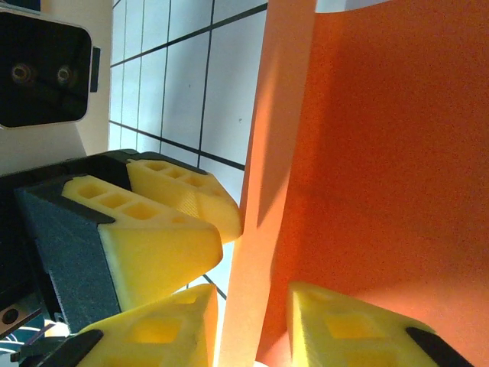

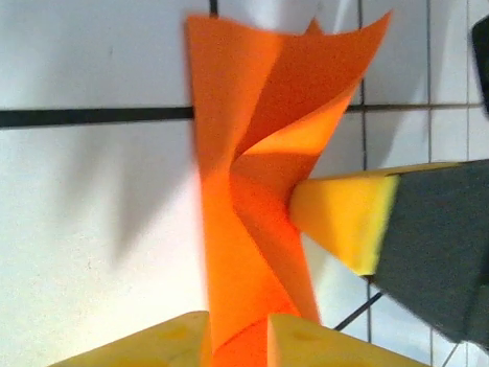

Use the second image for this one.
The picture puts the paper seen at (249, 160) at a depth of 13.6 cm.
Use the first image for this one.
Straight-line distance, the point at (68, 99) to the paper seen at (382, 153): 13.9 cm.
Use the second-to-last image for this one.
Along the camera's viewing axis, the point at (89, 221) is 9.4 cm out.
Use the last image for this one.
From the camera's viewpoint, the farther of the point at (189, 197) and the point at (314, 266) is the point at (314, 266).
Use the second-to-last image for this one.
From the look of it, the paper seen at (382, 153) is 12.2 cm from the camera.
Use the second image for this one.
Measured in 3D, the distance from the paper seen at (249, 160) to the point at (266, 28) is 4.7 cm.
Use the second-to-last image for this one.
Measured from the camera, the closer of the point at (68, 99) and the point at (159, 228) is the point at (159, 228).
